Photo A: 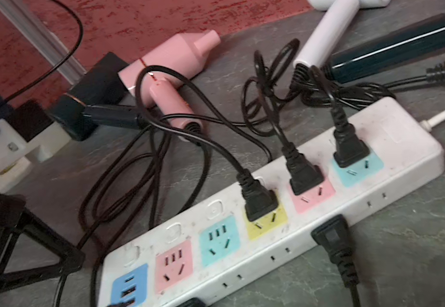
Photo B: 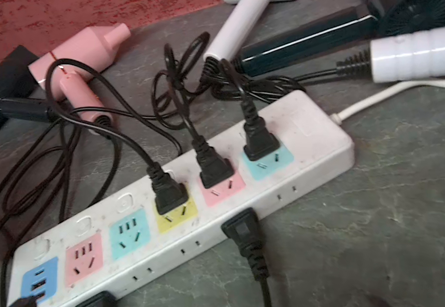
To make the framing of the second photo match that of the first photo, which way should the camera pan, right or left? left
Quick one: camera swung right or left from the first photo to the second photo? right
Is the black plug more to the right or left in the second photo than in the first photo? left
